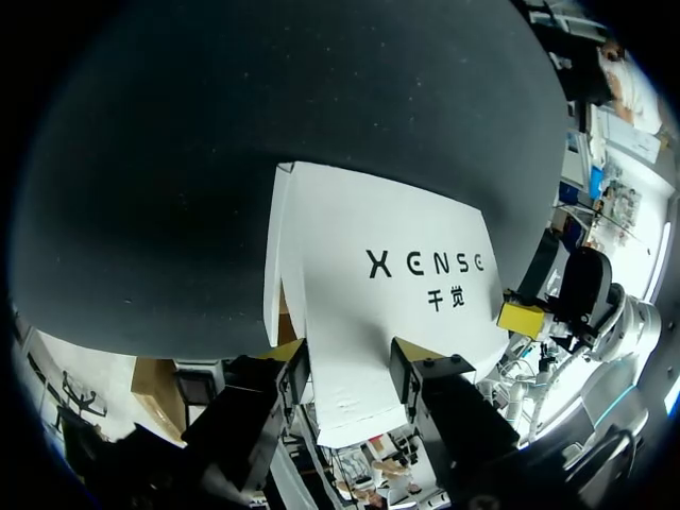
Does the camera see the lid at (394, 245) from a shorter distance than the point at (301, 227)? No.
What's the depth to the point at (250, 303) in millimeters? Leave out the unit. 189
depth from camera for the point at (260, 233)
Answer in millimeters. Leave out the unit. 165
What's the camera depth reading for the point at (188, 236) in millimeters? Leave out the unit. 138
